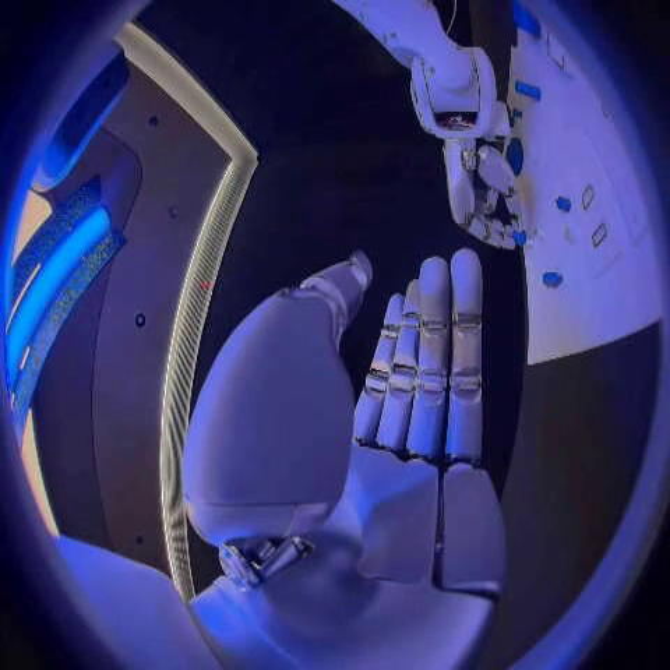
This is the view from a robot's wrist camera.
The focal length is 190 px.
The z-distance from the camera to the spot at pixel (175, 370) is 89.9cm.
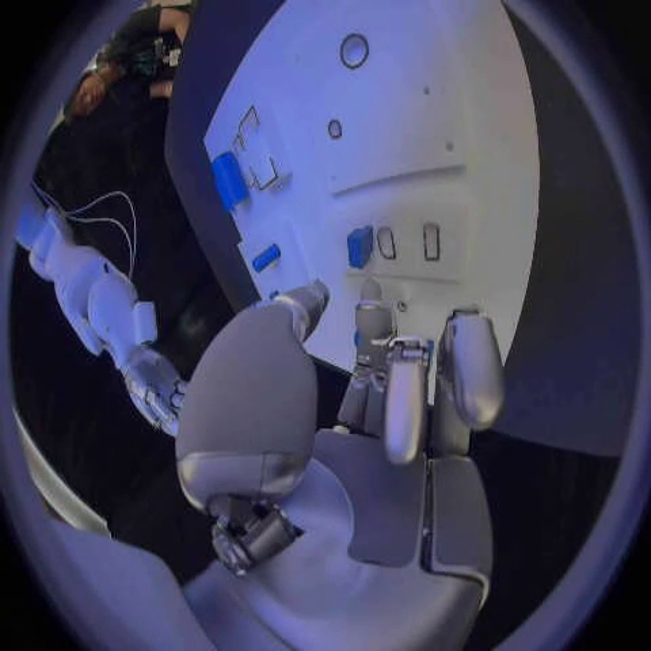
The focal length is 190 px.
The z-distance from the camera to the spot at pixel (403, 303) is 15.7cm.
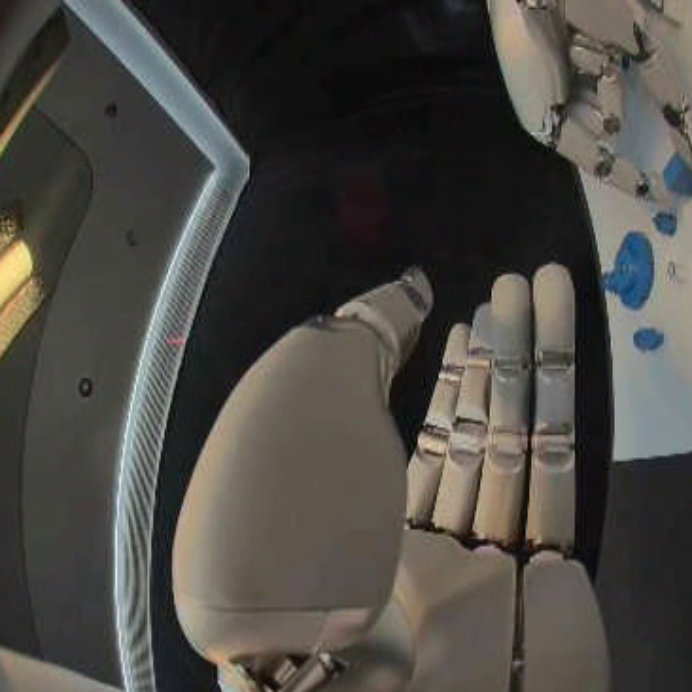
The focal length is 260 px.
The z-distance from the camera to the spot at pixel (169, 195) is 108.6cm.
